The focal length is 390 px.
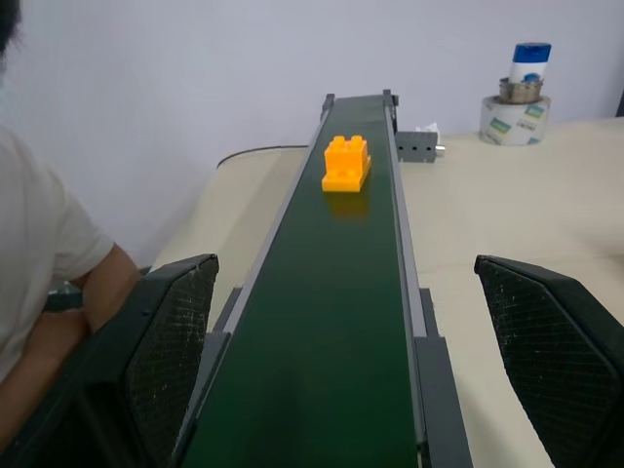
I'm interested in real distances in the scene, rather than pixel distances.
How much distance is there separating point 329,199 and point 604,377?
0.226 meters

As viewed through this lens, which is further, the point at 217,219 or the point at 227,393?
the point at 217,219

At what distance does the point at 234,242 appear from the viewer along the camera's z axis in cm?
41.7

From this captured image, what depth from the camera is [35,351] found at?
1.740 ft

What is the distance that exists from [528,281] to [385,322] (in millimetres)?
93

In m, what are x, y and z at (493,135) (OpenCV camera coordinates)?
(0.279, -0.154, 0.591)

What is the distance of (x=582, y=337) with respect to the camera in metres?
0.063

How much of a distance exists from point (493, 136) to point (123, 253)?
2.174ft

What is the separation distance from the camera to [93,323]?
0.585 meters

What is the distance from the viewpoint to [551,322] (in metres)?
0.072

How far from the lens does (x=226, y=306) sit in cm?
18.7

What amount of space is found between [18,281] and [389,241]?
0.531m

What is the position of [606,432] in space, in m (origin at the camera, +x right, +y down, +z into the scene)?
(0.047, 0.032, 0.061)

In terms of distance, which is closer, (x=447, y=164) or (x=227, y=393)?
(x=227, y=393)

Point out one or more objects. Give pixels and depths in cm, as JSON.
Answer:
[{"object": "block", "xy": [345, 164], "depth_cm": 29.6}]

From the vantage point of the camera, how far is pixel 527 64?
0.540 meters

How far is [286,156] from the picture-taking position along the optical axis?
0.637 meters

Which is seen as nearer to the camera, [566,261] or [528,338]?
[528,338]
